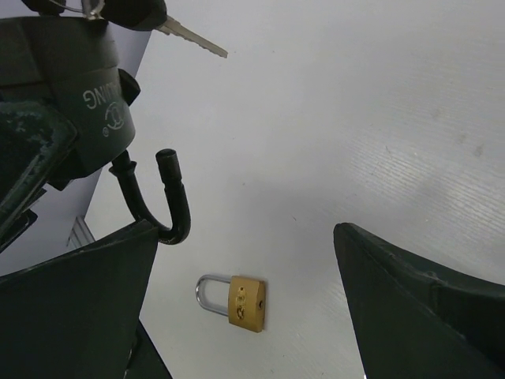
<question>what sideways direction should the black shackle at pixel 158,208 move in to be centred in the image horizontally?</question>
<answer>right</answer>
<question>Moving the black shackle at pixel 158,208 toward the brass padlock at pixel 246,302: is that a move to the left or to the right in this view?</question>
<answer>right</answer>
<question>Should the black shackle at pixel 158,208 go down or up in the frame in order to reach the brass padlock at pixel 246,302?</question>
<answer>down</answer>
